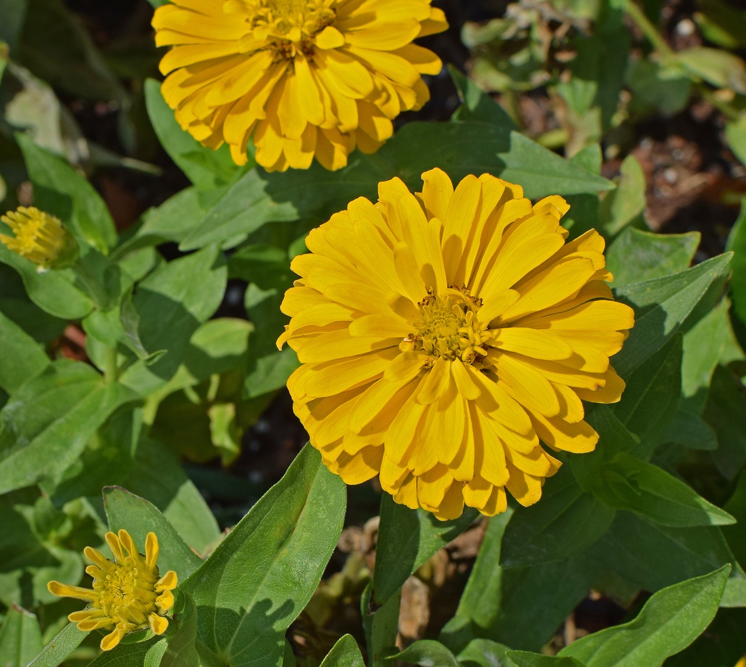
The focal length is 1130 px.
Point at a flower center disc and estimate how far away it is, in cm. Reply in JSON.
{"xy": [449, 328], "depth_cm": 20.7}
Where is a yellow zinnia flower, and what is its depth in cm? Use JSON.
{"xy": [450, 342], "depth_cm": 20.6}
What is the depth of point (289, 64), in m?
0.235
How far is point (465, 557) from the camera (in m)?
0.291
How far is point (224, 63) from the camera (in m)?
0.235
